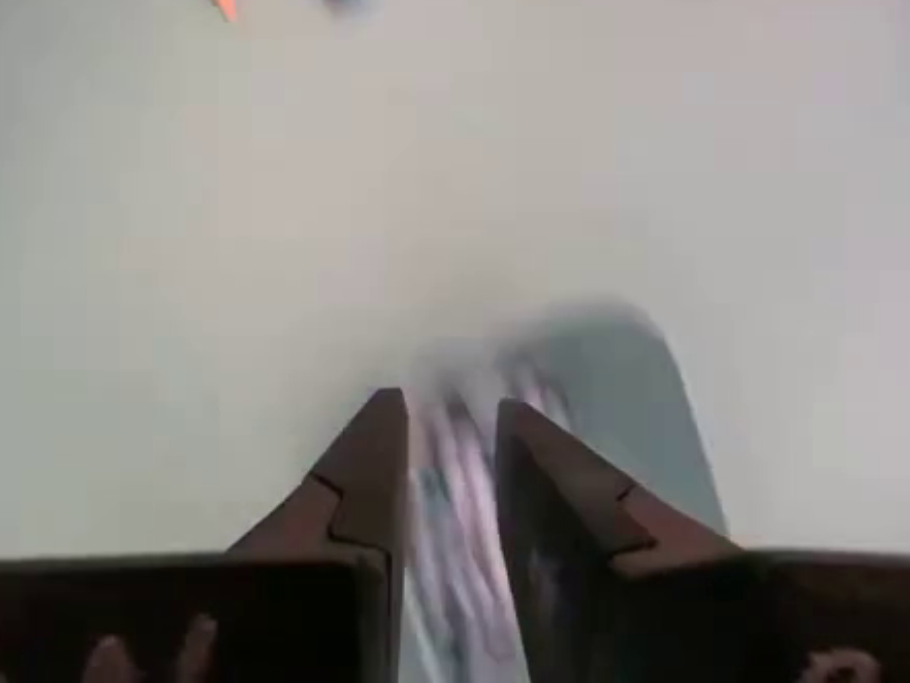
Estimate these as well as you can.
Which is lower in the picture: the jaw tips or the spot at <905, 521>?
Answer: the spot at <905, 521>
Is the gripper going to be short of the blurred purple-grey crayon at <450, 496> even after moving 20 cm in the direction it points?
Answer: no
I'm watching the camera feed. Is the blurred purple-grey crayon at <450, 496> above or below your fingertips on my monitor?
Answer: below
